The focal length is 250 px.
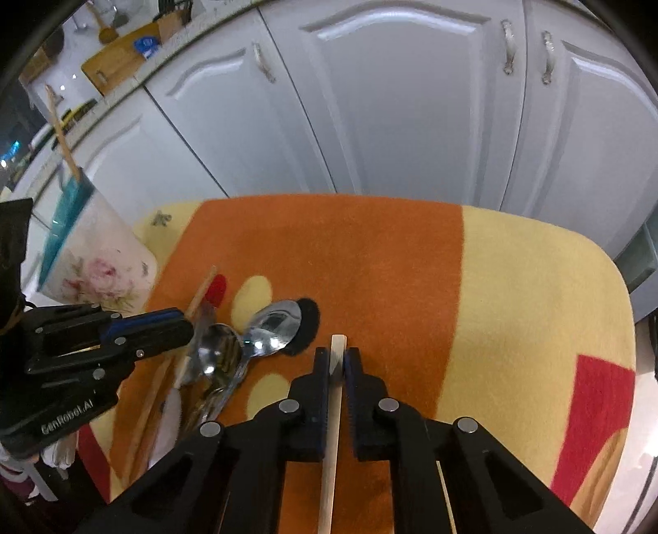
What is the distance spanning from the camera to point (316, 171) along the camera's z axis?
2.167 ft

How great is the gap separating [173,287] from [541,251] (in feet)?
0.97

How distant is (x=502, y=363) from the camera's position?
10.1 centimetres

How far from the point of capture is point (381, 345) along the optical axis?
127 mm

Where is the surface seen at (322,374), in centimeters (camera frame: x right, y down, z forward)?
(-0.3, 4.1, 9.2)

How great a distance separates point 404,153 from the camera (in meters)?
0.51

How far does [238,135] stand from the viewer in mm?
601

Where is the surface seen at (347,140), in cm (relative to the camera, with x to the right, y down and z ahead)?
(4.2, -29.2, 53.3)

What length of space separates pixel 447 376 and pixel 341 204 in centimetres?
13.8

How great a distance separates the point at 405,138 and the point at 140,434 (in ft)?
2.03

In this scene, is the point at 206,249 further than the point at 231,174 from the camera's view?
No

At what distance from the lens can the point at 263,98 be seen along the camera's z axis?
1.555ft

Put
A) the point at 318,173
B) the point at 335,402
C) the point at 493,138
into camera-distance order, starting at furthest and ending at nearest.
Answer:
the point at 318,173 > the point at 493,138 > the point at 335,402

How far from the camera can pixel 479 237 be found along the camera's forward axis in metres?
0.14

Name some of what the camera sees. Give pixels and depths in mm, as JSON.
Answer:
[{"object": "pale flat wooden chopstick", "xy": [331, 448], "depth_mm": 101}]

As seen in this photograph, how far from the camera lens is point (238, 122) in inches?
22.01

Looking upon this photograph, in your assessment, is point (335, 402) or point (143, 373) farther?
point (143, 373)

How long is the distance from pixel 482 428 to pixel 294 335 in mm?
111
